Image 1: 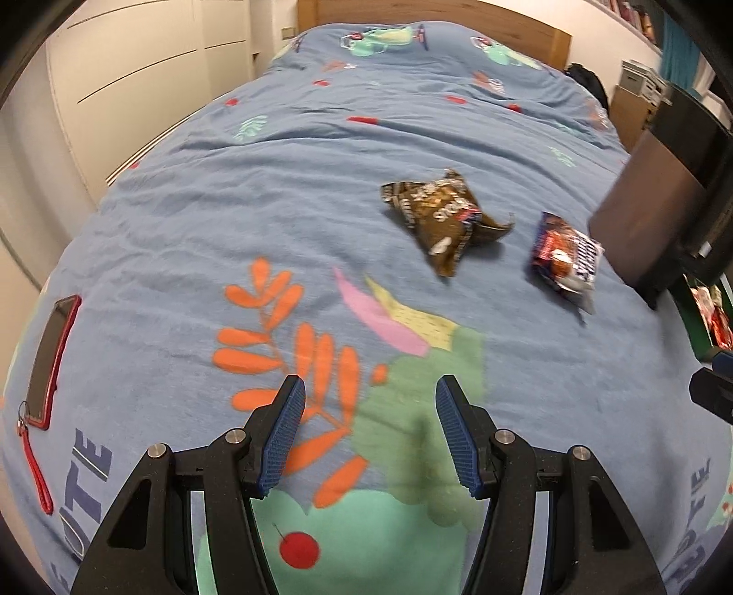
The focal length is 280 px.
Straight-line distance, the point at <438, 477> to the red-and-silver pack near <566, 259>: 0.18 m.
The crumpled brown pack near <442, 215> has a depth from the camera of 0.18 m.
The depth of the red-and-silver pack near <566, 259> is 0.17 m.
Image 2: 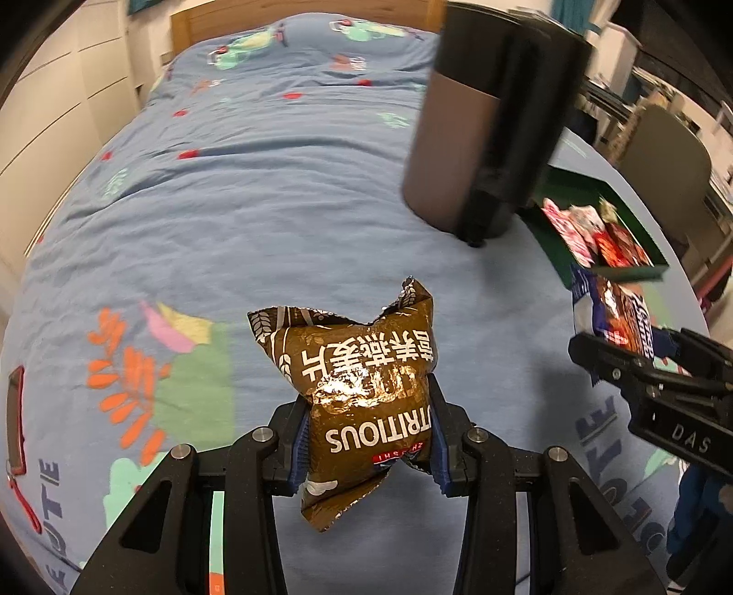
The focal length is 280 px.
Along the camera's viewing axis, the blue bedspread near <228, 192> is 0.28 m out.
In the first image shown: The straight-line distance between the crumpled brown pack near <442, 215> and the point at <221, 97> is 0.77 m.
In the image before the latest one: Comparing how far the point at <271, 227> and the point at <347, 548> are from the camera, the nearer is the point at <347, 548>.
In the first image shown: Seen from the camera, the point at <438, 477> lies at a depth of 0.12 m.
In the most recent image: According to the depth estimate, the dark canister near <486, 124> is 0.18 m from the camera.
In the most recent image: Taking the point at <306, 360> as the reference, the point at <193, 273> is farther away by 0.13 m.
